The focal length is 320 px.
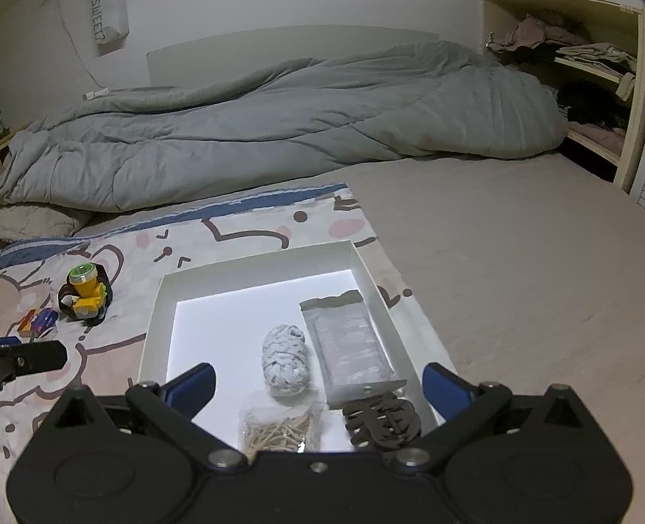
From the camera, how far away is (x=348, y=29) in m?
1.004

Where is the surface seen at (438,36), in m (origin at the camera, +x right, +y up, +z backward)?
(0.489, 0.973, -1.055)

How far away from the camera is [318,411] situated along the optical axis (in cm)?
28.8

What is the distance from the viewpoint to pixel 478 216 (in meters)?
0.584

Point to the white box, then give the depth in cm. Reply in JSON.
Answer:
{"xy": [156, 328], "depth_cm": 35.2}

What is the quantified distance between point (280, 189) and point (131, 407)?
65.9 centimetres

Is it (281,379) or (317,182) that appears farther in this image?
(317,182)

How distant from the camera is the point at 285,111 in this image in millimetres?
750

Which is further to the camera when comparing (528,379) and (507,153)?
(507,153)

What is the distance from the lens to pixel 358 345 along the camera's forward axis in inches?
13.22

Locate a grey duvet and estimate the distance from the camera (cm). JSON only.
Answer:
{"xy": [272, 130], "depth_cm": 73.0}

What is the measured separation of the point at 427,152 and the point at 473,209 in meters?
0.281

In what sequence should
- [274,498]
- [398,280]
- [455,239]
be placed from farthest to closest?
[455,239], [398,280], [274,498]

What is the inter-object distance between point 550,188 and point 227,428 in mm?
894

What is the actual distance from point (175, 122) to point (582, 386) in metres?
1.039

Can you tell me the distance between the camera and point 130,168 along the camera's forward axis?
0.683 meters

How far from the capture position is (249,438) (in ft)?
0.889

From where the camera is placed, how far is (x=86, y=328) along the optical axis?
1.338 feet

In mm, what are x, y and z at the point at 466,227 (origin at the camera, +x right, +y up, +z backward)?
(269, 67, -555)
